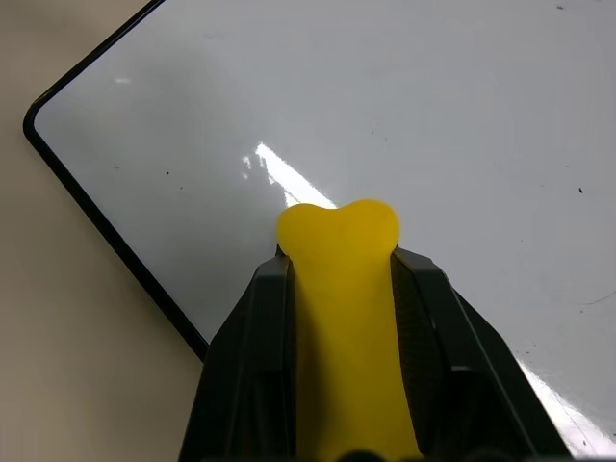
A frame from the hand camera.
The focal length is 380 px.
Pixel (164, 261) or pixel (409, 340): which one is nearer the camera?
pixel (409, 340)
Pick the farther one: pixel (172, 295) or pixel (429, 308).
pixel (172, 295)
Does pixel (141, 164) appear closer to the camera than pixel (288, 435) in this picture? Yes or no?
No.
Estimate how far from the lens pixel (342, 286) is. Give it in cm. Roughly is fine. Just the number.
9
how far apart pixel (429, 308) and pixel (164, 261)
Give it in cm. Roughly is fine. Just the number.
9
